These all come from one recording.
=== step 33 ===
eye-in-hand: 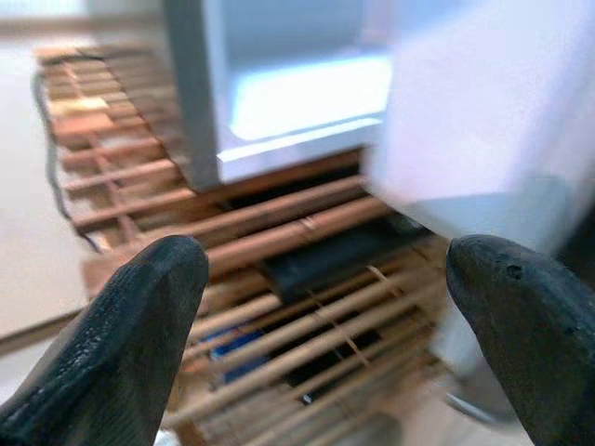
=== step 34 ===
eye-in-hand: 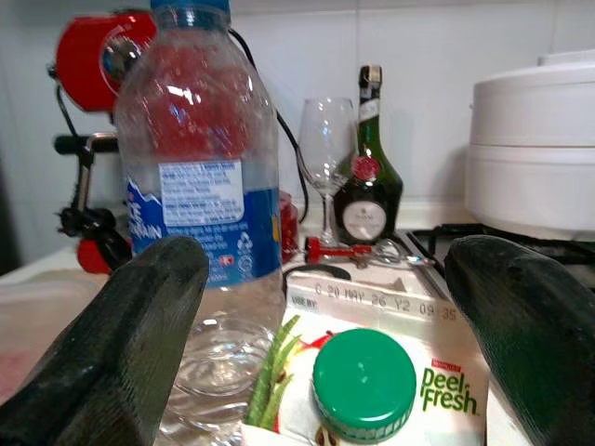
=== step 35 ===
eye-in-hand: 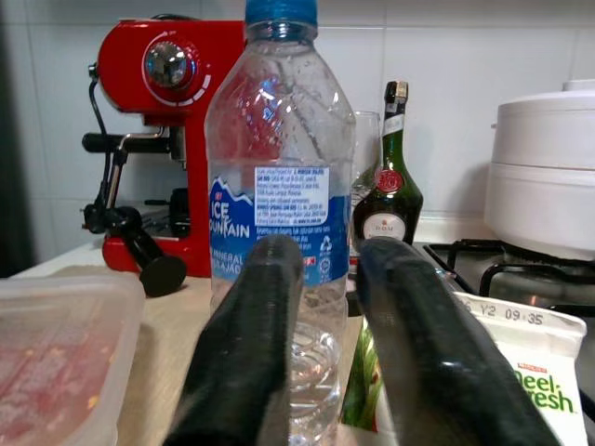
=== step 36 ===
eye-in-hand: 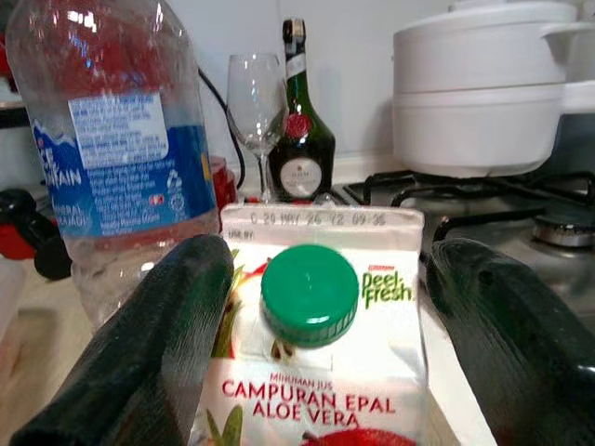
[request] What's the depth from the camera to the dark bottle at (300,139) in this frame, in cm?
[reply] 48.4 centimetres.
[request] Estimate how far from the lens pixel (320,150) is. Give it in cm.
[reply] 49.5 centimetres.
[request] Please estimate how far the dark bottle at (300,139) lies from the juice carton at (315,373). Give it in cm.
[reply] 41.5 centimetres.
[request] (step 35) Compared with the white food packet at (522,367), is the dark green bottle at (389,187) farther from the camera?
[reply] Yes.
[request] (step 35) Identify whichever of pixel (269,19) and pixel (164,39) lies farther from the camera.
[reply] Pixel (164,39).
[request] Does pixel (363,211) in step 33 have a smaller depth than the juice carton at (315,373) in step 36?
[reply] No.
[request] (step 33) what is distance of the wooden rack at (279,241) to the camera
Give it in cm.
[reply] 25.5 centimetres.
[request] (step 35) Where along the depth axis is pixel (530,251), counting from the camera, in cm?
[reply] 41.0 centimetres.
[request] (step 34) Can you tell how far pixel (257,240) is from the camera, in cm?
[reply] 13.7 centimetres.
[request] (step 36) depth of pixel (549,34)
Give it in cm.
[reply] 36.0 centimetres.
